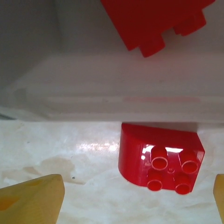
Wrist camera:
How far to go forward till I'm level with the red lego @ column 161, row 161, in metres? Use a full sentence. Along where the gripper points, the separation between its tips and the red lego @ column 161, row 161 is 0.010 metres.
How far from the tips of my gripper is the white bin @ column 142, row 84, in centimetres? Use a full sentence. The gap between the jaw tips and the white bin @ column 142, row 84 is about 5.2 centimetres.
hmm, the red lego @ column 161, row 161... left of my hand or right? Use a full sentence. To line up with the red lego @ column 161, row 161, the gripper must shift right.
